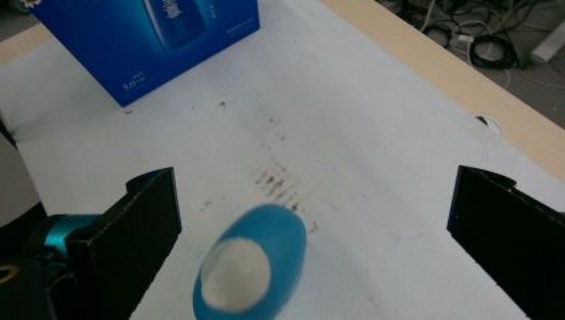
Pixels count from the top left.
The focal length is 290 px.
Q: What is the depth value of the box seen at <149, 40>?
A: 366 mm or so.
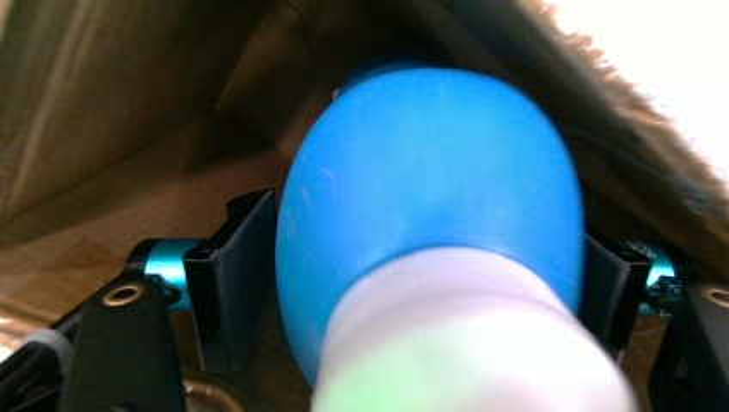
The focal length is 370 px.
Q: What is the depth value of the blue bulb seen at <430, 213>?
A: 71 mm or so.
